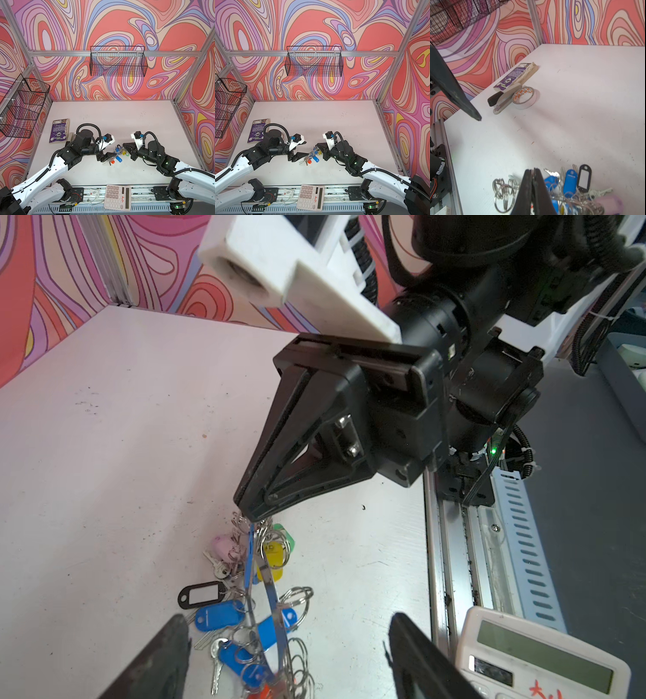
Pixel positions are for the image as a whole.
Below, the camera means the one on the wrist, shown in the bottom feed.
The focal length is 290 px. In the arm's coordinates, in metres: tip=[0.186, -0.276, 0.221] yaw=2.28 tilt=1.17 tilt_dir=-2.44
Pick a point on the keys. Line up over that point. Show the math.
Keys: pixel (220, 614)
Spot straight below the gripper: (284, 692)
Error right in the picture: about -0.064 m
Error up in the picture: about 0.061 m
Picture right, in the arm's axes = (cos(yaw), sin(yaw)) = (cos(2.28), sin(2.28)) = (-0.651, 0.759)
Picture up, in the arm's axes = (-sin(yaw), cos(yaw)) = (-0.759, -0.651)
Move = error right * picture right + error up * picture up = -0.064 * (-0.651, 0.759) + 0.061 * (-0.759, -0.651) = (-0.005, -0.088) m
New position = tip + move = (0.186, -0.276) + (-0.005, -0.088) = (0.181, -0.364) m
Length of the move = sqrt((-0.005)^2 + (-0.088)^2) = 0.088 m
Already lined up (within 0.02 m)? 0.088 >= 0.02, so no
